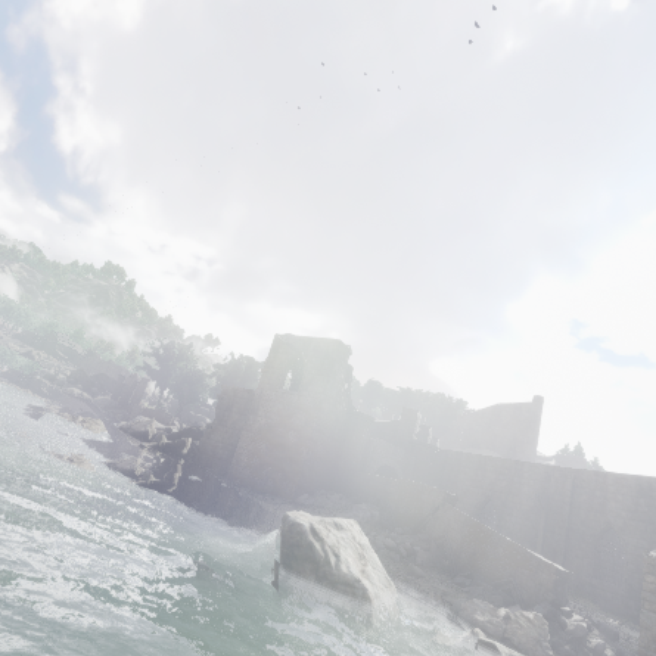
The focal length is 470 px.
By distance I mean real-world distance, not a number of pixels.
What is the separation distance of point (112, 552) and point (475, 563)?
1537 cm

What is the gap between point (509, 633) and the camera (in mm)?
16241

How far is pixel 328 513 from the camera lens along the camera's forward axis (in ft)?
90.3

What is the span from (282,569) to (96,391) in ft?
201

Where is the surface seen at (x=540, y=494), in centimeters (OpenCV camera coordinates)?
(1211, 976, 2947)

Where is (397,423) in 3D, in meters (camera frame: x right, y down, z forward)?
(5.50, 8.10, 40.83)

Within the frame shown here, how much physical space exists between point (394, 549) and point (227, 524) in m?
8.39

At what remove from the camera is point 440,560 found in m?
23.3

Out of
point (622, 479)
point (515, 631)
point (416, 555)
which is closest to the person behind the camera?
point (515, 631)

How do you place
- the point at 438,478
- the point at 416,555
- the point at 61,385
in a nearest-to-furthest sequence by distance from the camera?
1. the point at 416,555
2. the point at 438,478
3. the point at 61,385

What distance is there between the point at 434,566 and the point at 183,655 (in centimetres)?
1503

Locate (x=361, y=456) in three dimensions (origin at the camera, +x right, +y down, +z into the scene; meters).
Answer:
(2.19, 9.34, 34.95)

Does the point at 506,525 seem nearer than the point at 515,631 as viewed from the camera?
No

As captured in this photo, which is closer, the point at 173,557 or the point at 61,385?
the point at 173,557

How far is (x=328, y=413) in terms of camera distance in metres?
33.1

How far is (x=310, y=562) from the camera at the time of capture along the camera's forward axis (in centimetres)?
1431

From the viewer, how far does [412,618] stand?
1746cm

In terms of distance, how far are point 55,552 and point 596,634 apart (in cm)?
1827

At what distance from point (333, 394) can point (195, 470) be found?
1183 centimetres

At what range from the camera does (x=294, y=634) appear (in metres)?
13.3

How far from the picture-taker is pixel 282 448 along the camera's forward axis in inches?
1264

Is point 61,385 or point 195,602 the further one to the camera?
point 61,385

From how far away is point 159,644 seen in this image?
34.8 ft
